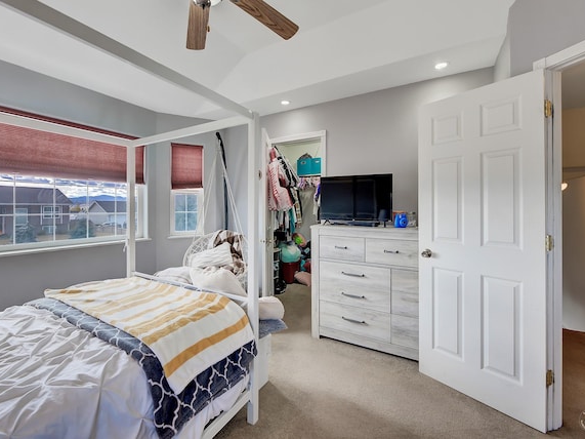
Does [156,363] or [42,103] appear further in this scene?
[42,103]

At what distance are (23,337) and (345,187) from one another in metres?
2.54

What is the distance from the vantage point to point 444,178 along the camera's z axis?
201 centimetres

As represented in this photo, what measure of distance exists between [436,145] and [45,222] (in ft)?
12.0

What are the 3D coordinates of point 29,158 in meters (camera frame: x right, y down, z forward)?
(-2.45, -0.57, 2.50)

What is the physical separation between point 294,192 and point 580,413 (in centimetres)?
325

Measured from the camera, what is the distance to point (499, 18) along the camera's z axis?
6.64ft

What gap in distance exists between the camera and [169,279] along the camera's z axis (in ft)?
7.06

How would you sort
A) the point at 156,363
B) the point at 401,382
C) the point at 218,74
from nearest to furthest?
the point at 156,363 → the point at 401,382 → the point at 218,74

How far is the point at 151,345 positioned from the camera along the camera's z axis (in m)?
1.17

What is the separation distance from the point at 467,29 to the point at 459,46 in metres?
0.11

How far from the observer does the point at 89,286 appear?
6.26ft

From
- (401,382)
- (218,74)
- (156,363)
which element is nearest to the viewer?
(156,363)

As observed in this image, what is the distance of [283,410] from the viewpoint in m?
1.73

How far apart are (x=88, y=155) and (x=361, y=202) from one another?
115 inches

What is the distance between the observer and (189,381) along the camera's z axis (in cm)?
119

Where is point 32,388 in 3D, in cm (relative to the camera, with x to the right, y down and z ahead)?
(-89, 58, 92)

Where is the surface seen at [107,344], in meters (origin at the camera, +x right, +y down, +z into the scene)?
(-0.83, 0.55, 1.21)

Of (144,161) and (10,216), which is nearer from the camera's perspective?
(10,216)

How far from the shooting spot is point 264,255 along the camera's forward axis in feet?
10.8

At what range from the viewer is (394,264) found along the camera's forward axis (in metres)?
2.35

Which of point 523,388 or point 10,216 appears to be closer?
point 523,388

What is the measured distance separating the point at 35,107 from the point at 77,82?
46 centimetres
